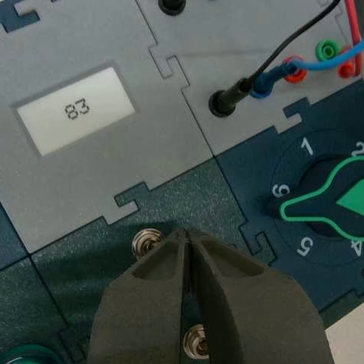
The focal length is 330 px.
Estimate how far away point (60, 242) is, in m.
0.15
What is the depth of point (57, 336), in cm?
14.9
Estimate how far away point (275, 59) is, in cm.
17.3
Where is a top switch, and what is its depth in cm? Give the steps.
Position in the image: (146, 241)
Edges: (133, 250), (158, 229)
Size in the image = sqrt((158 - 133)^2 + (250 - 229)^2) = 33 px
True size: about 1.6 cm
Depth = focal length * true size / size in the image = 330 * 1.6 / 33 = 16.0 cm
